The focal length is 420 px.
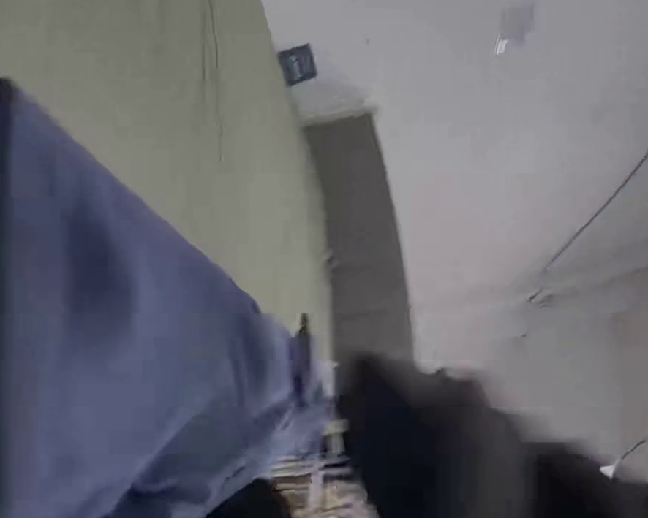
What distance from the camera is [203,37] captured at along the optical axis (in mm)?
324

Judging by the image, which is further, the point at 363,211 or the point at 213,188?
the point at 363,211

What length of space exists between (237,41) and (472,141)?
1.921 metres

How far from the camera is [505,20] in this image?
137.7 centimetres

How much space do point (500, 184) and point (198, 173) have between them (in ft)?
8.832

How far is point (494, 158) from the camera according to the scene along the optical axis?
2.323 metres

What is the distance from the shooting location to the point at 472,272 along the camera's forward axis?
14.175 ft

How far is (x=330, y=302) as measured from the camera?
1.387 m

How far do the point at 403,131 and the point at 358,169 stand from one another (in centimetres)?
53.3

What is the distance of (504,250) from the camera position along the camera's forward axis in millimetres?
3891

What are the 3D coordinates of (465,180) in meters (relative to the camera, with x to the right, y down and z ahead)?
(0.892, -0.440, 2.506)

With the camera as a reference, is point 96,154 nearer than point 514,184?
Yes

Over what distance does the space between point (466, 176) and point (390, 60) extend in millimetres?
1158

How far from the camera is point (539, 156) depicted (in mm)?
2377

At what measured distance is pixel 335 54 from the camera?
4.675ft

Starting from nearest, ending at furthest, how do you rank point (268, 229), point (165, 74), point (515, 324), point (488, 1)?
point (165, 74) < point (268, 229) < point (488, 1) < point (515, 324)

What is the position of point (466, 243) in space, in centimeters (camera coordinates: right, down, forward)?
(123.7, -9.0, 355.3)

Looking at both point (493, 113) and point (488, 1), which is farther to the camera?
point (493, 113)

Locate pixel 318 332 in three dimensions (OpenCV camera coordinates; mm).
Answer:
(-9, 201, 1145)

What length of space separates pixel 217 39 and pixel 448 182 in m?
2.304

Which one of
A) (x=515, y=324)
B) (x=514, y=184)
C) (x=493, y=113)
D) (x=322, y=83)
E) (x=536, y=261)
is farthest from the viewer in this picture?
(x=515, y=324)

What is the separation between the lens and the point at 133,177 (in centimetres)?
18.5

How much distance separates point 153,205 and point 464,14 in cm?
154.0
